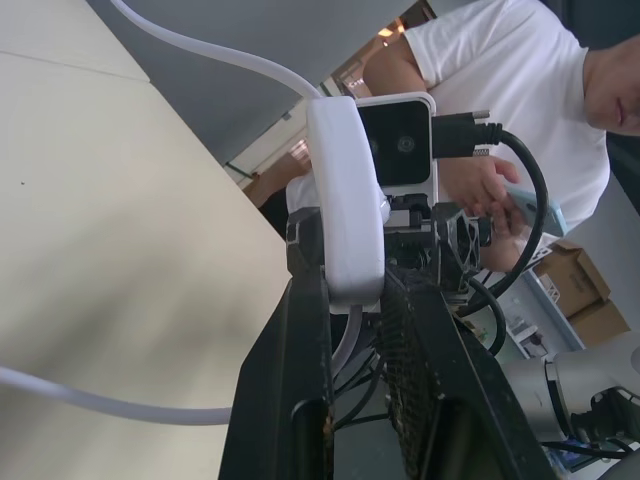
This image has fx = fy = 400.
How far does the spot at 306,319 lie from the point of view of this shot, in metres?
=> 0.072 m
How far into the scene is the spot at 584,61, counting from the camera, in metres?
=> 0.798 m
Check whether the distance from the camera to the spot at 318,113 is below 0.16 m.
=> yes
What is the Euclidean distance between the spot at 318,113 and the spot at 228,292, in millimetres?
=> 313 mm
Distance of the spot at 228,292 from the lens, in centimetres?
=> 38.5 cm
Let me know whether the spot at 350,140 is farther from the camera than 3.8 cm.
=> yes
